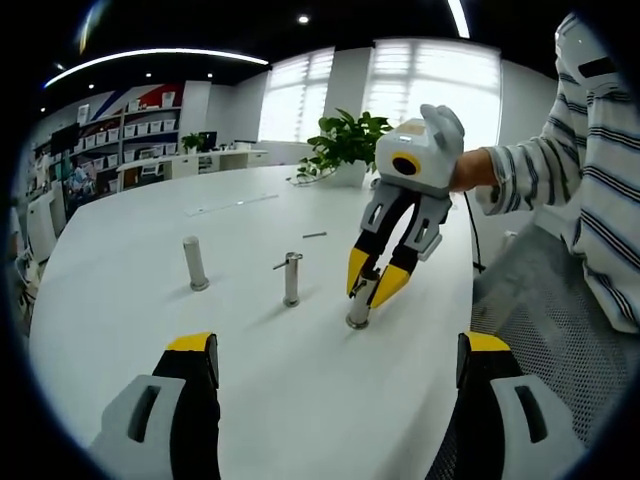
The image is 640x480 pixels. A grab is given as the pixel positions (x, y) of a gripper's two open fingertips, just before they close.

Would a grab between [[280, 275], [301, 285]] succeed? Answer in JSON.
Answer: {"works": true}

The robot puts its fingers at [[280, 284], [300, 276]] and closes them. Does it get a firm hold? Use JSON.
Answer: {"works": false, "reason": "finger_hits_object"}

